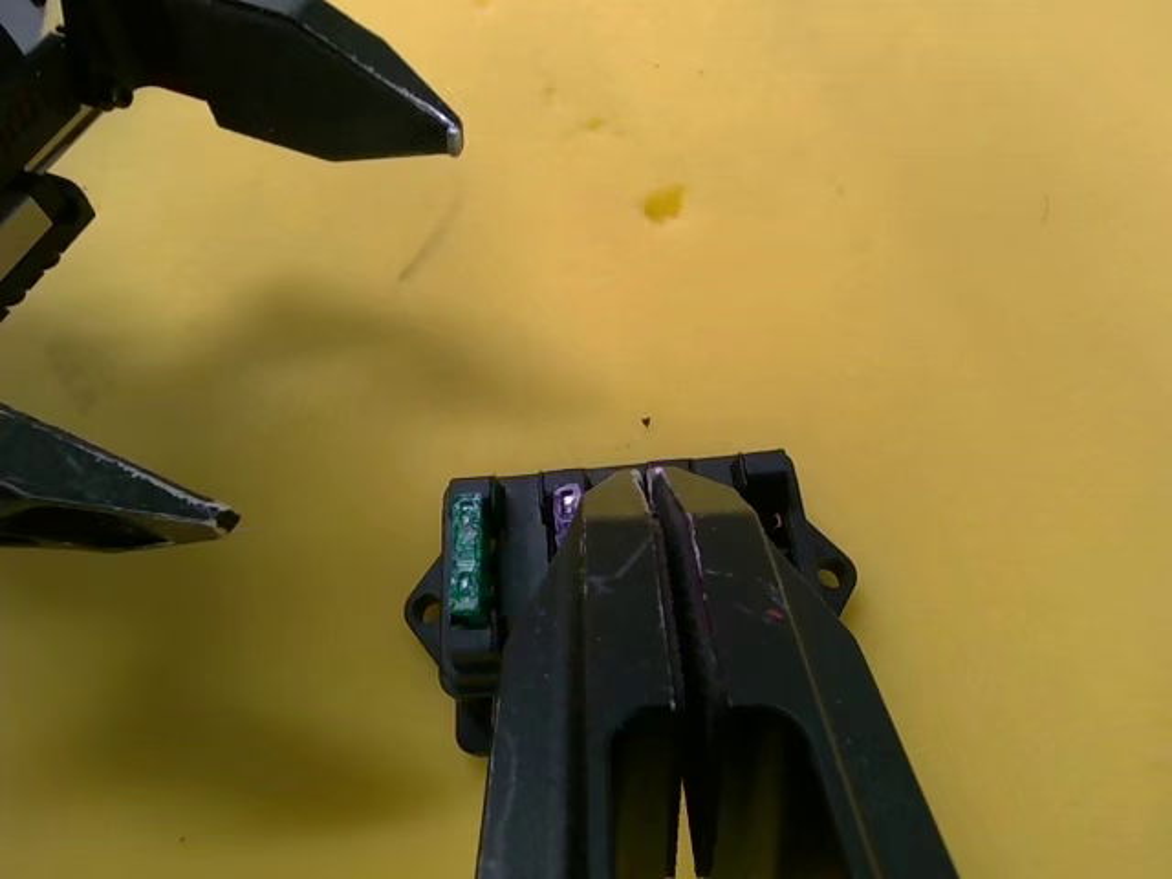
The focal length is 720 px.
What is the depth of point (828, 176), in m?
0.183
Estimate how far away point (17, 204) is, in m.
0.126
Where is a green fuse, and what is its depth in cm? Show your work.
Pixel: (469, 590)
Edge pixels: (468, 495), (468, 625)
Size in the image = 625 − 495 = 130 px
Actual size ≈ 2.3 cm
Distance = focal length × actual size ÷ size in the image = 720 × 2.3 ÷ 130 = 12.7 cm
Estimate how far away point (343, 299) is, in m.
0.178
